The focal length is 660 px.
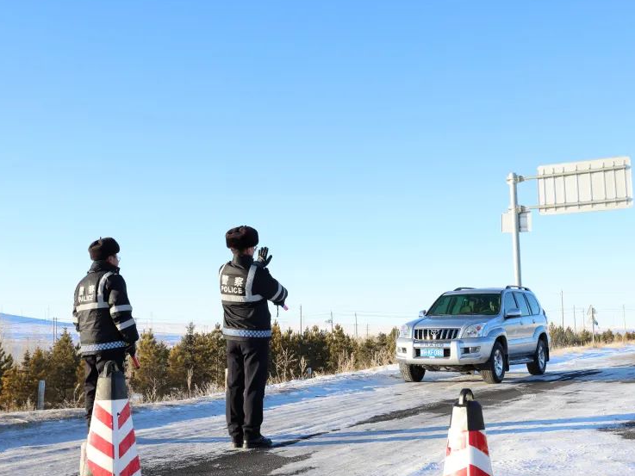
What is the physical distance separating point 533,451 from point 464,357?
21.1ft

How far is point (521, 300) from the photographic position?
15.0 metres

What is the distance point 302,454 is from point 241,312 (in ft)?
4.86

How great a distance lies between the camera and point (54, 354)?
49.6 m

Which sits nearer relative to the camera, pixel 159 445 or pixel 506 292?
pixel 159 445

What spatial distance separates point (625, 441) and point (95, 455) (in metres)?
5.13

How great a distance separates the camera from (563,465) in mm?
5347

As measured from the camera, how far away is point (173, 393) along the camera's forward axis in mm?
14862

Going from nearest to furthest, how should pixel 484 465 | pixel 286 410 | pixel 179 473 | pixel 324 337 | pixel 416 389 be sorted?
pixel 484 465
pixel 179 473
pixel 286 410
pixel 416 389
pixel 324 337

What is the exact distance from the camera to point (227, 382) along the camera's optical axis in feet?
21.1

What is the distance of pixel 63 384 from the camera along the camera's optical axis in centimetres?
4898

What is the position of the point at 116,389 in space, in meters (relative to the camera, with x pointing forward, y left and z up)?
(3.70, 1.16, -0.88)

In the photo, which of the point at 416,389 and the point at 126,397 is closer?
the point at 126,397

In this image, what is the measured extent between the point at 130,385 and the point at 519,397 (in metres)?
44.7

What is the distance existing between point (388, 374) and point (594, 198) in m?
12.8

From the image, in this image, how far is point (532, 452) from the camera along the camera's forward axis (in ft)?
19.5

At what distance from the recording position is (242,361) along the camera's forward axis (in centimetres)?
648

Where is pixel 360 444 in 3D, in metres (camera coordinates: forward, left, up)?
(6.66, -0.44, -2.12)

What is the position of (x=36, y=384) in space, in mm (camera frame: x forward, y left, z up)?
(44717, 19777, -10327)

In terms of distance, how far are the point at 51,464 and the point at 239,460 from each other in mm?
1828

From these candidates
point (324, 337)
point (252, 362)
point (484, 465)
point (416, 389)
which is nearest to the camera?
point (484, 465)

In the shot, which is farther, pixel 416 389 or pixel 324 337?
pixel 324 337

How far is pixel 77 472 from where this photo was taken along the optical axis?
561 centimetres
